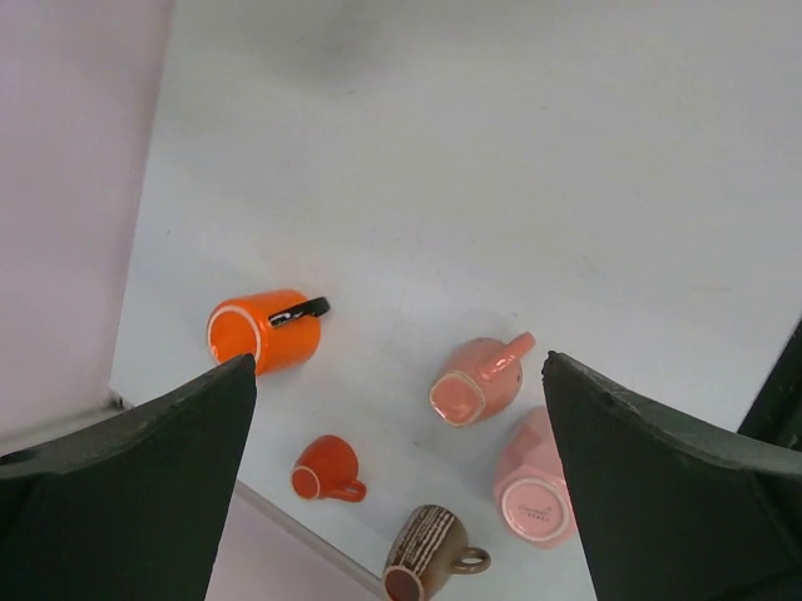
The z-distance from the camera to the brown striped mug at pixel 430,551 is 44.2 cm.
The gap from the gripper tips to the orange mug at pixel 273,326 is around 34.3 cm.
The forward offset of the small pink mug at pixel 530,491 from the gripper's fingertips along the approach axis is 3.4 cm.
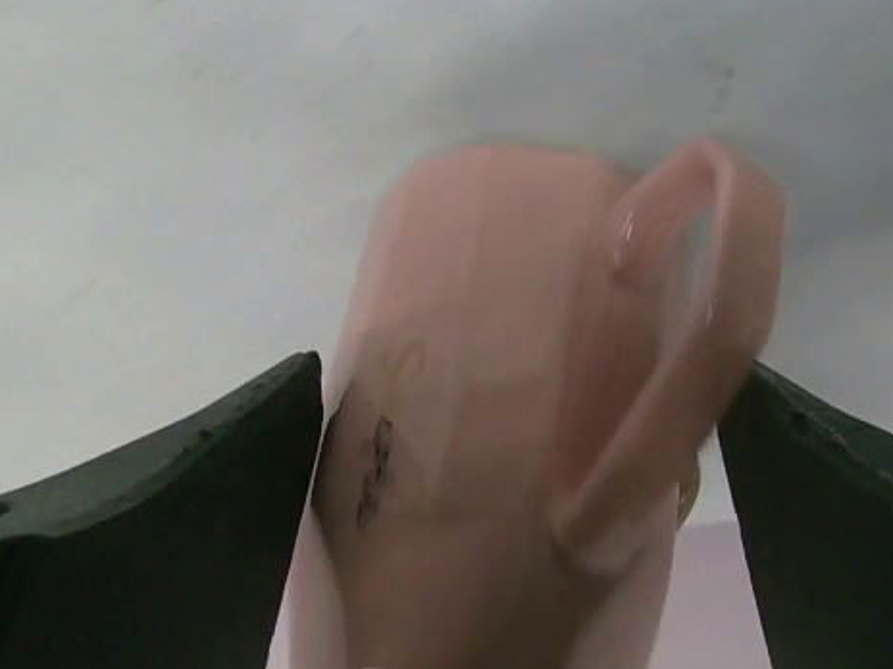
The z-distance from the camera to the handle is 12.0 cm.
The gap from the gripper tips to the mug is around 2.0 cm.
